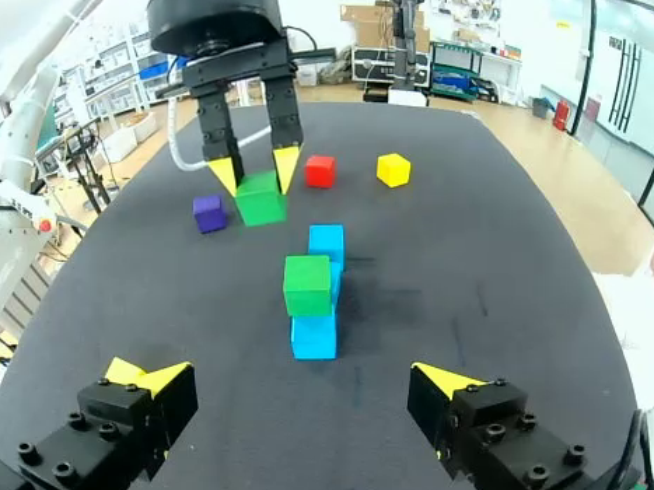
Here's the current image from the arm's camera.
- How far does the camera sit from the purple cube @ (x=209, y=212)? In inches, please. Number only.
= 11.8
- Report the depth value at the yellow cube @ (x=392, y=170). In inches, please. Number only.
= 13.5
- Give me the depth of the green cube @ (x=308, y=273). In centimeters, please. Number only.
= 19.0
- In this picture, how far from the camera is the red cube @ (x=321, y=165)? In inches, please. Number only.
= 13.5
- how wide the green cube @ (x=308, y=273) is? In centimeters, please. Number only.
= 3.0
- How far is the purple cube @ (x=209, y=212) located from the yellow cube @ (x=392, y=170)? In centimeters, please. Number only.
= 22.1
